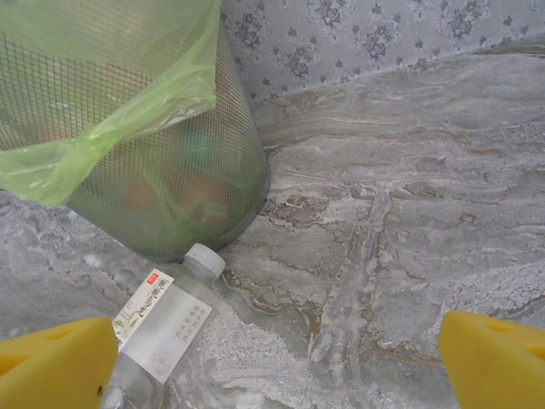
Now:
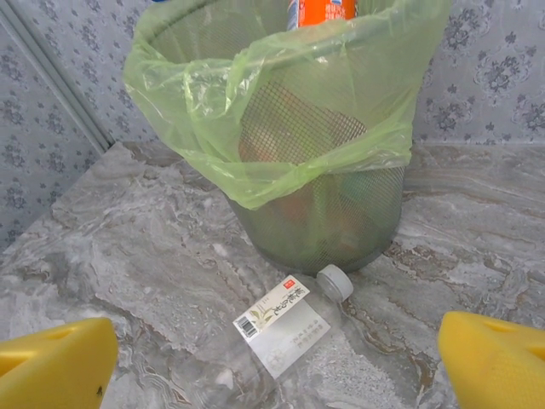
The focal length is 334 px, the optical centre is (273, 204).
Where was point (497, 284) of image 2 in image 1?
[365, 211]
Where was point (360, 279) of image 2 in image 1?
[240, 247]
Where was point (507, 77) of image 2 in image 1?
[337, 9]
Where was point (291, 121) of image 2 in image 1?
[40, 85]
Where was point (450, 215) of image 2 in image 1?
[316, 158]
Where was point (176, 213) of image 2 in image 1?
[38, 235]
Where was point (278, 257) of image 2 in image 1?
[148, 250]
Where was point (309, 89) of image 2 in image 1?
[36, 38]
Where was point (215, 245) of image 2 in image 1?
[87, 258]
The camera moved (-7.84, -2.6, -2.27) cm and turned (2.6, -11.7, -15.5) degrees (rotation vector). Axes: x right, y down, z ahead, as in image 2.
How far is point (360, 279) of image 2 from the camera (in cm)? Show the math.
In image 1: (240, 247)
Lens distortion: small
Without the rotation = (240, 247) rotated by (-2.6, 11.7, 15.5) degrees = (295, 261)
Shift in x = 295 − 360 = -65 px
Pixels from centre = 295 − 273 = 22 px
Depth = (focal length × move right − pixels from centre × move ahead) ÷ shift = (334 × (-7.84) − 22 × (-2.27)) ÷ (-65) = (-2618.56 − (-49.94)) ÷ (-65) = -2568.62 ÷ (-65) = 39.5 cm
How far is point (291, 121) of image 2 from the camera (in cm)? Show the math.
In image 1: (40, 85)
Lens distortion: small
Without the rotation = (40, 85) rotated by (-2.6, 11.7, 15.5) degrees = (164, 70)
Shift in x = 164 − 291 = -127 px
Pixels from centre = 164 − 273 = -109 px
Depth = (focal length × move right − pixels from centre × move ahead) ÷ shift = (334 × (-7.84) − (-109) × (-2.27)) ÷ (-127) = (-2618.56 − 247.43) ÷ (-127) = -2865.99 ÷ (-127) = 22.6 cm
